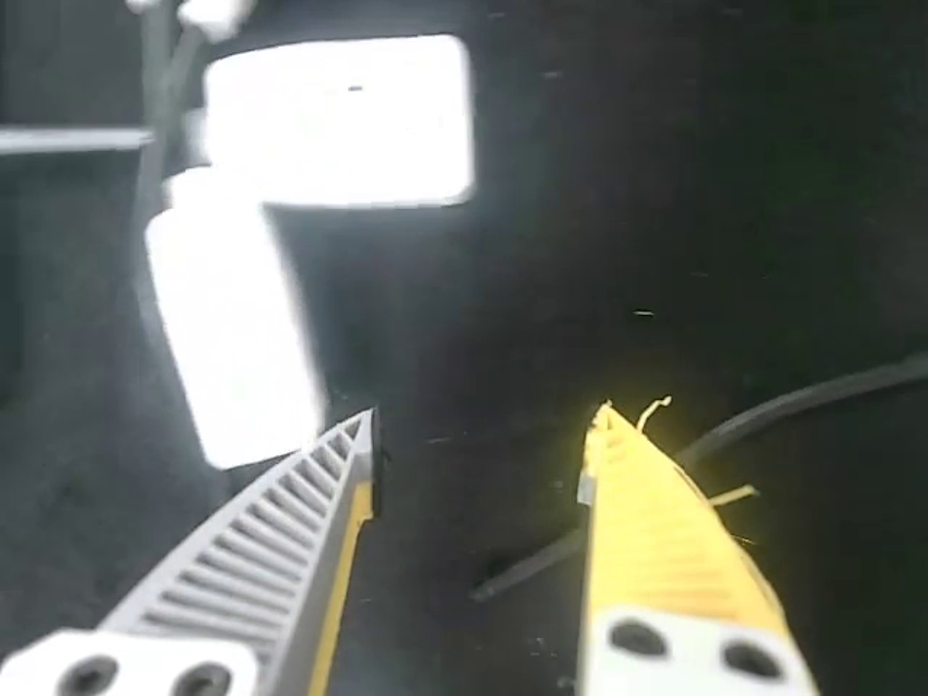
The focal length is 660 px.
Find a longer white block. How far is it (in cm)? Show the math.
Position in the image: (231, 335)
Endpoints: (189, 176), (274, 456)
Span in the image = sqrt((274 - 189)**2 + (456 - 176)**2) = 293 px
Actual span ~ 5.6 cm
Depth = focal length * actual span / span in the image = 660 * 5.6 / 293 = 12.6 cm
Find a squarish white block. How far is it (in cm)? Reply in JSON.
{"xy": [341, 121], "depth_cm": 12.6}
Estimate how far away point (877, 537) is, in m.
0.156
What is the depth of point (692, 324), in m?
0.152
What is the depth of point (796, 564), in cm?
15.7
